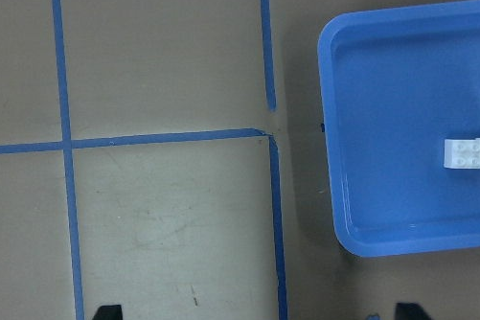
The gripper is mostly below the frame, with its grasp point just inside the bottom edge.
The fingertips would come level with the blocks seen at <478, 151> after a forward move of 0.33 meters.
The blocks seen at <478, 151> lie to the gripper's right.
